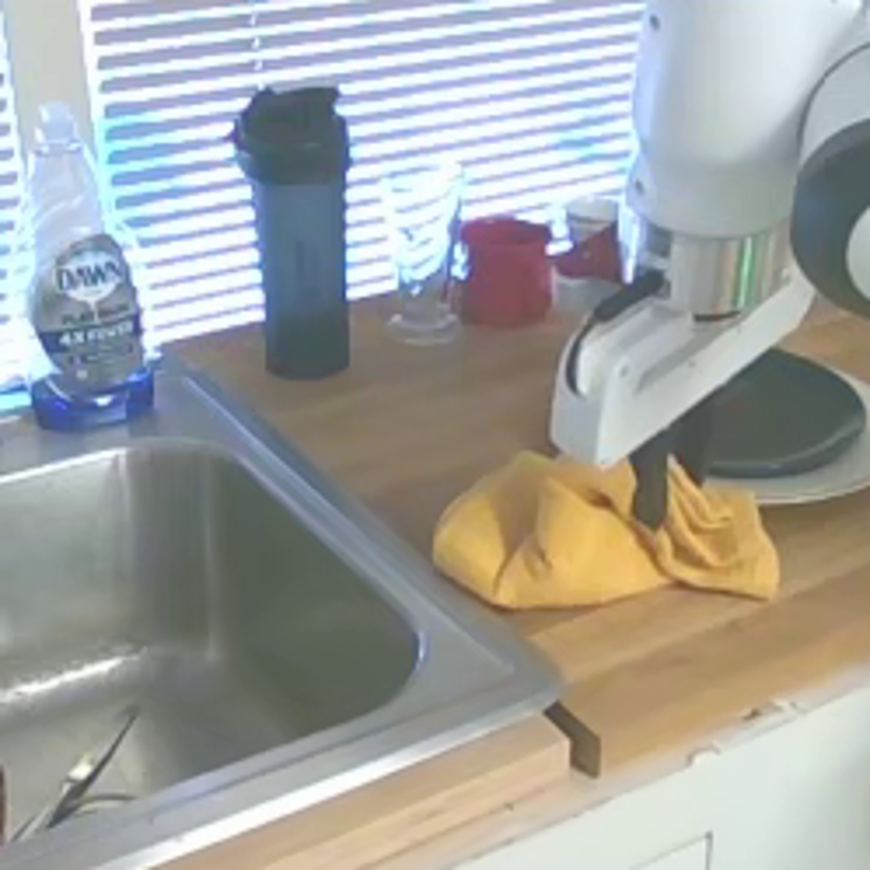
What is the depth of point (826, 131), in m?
0.614
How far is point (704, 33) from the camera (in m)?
0.628
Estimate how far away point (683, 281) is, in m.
0.706
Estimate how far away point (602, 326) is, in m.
0.702
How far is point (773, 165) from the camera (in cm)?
66.7
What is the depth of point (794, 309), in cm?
81.5
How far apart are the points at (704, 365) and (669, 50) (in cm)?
19.4
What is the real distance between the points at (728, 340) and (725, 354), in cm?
0.9
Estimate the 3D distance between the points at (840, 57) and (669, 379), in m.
0.189
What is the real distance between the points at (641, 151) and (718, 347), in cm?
13.5
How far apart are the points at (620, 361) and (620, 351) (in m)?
0.005
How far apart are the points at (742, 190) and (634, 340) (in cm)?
9.1
